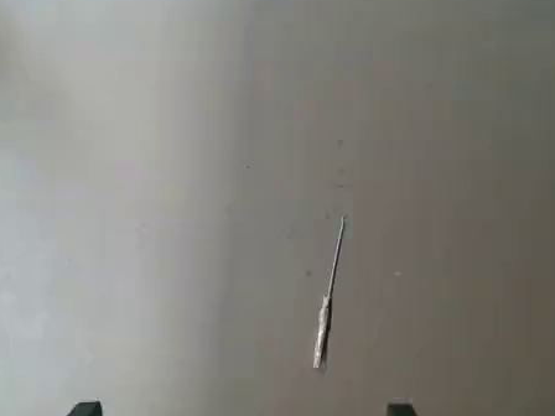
Please report the distance between the lens and the test tube brush at (x=328, y=296).
Options: 24.1 inches | 34.6 inches
24.1 inches
Let me check the distance from the surface at (x=31, y=286) to the test tube brush at (x=328, y=296).
Options: 33.6 inches | 15.5 inches
15.5 inches
Tell me the distance from the viewpoint to the surface at (x=150, y=24).
Options: 16.1 inches | 10.4 inches | 25.0 inches
25.0 inches
Roughly how far is the surface at (x=336, y=53) from the surface at (x=136, y=261) in the actual scene?
Options: 8.8 inches | 24.2 inches | 14.6 inches | 40.0 inches
14.6 inches
what's the real distance the surface at (x=118, y=290) to the surface at (x=224, y=152)
Options: 17.3 inches | 9.0 inches
9.0 inches
what is distance of the surface at (x=224, y=152) to the camera
Options: 24.6 inches | 39.0 inches | 61.9 inches | 98.3 inches
24.6 inches
